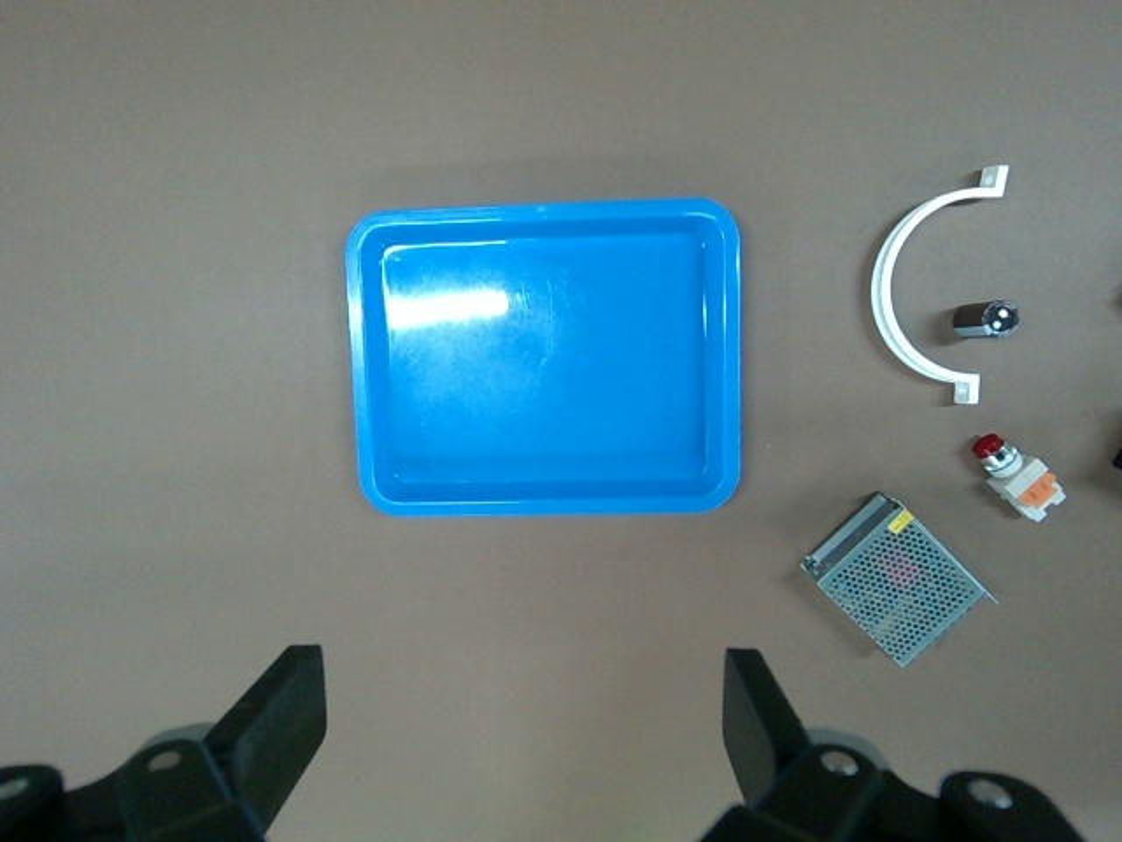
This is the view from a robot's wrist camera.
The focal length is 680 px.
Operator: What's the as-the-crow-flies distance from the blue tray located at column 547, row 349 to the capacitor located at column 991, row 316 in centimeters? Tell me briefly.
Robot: 36.4 centimetres
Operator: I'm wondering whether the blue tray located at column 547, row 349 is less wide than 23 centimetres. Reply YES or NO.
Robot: NO
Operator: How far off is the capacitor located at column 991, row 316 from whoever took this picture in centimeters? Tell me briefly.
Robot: I'd say 54.1 centimetres.
